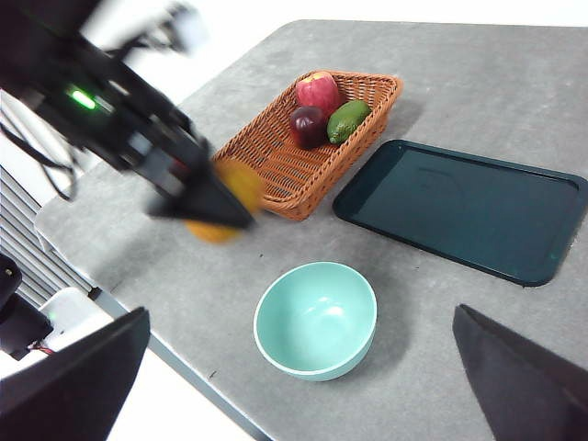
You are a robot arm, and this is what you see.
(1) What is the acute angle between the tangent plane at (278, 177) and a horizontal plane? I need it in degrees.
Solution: 1°
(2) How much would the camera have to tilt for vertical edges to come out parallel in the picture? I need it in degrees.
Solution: 44°
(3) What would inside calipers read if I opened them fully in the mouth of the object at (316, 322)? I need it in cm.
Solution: 11.3 centimetres
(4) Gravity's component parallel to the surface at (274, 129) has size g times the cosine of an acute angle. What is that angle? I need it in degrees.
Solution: 21°
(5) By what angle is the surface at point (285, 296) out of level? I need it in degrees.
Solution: 69°
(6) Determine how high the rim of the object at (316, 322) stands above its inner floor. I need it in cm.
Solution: 5.3 centimetres
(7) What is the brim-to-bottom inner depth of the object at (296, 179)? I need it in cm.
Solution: 5.3 centimetres
